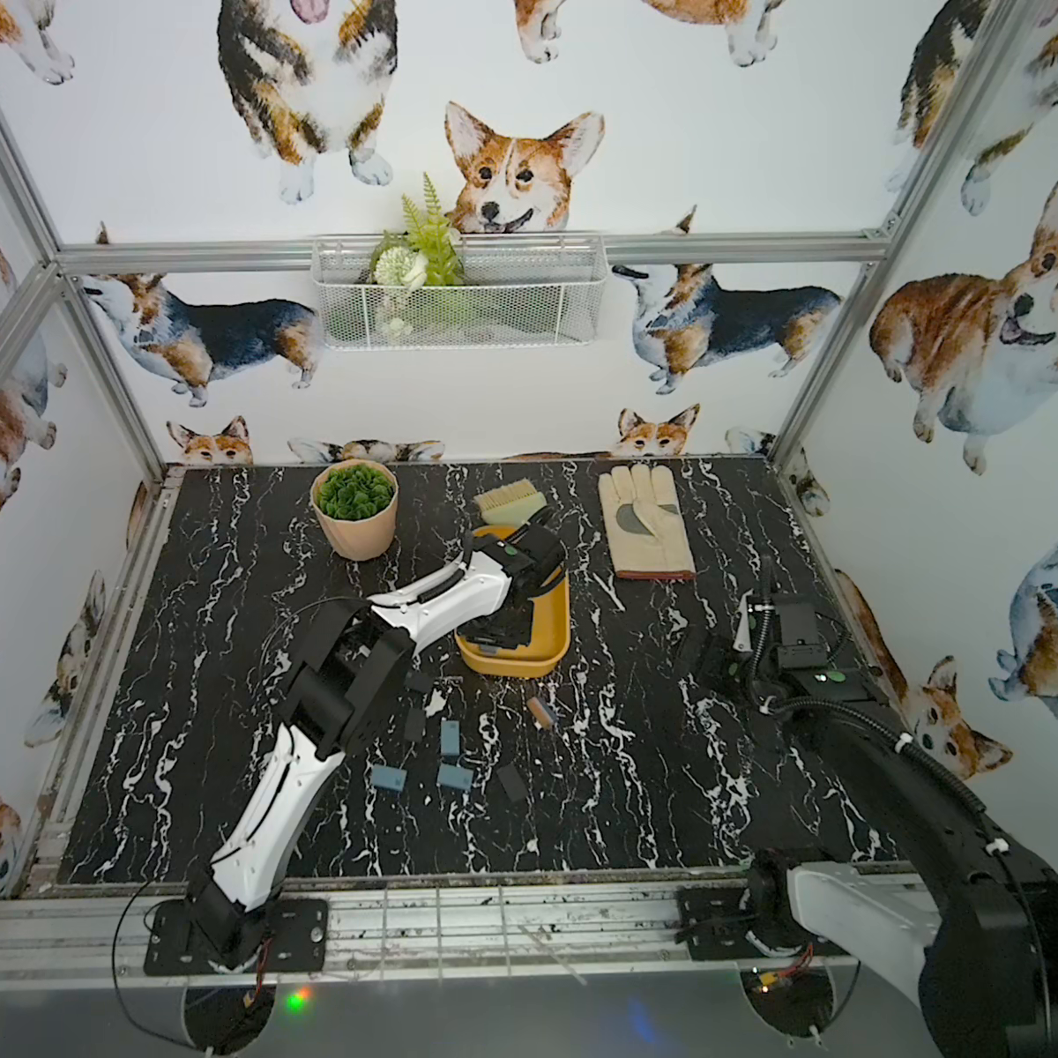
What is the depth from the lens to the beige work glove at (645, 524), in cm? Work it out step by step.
Physical span: about 12.9 cm
Opposite edges: (609, 531), (681, 518)
Span in the image = sqrt((681 - 609)^2 + (531 - 518)^2) = 73 px
Focal length: about 660 px
Distance = focal length * physical span / span in the image = 660 * 12.9 / 73 = 116.6 cm
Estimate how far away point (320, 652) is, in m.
0.60
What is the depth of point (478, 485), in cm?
121.1
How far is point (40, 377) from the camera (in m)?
0.92
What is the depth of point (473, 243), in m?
0.94
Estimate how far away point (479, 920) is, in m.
0.77
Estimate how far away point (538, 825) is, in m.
0.83
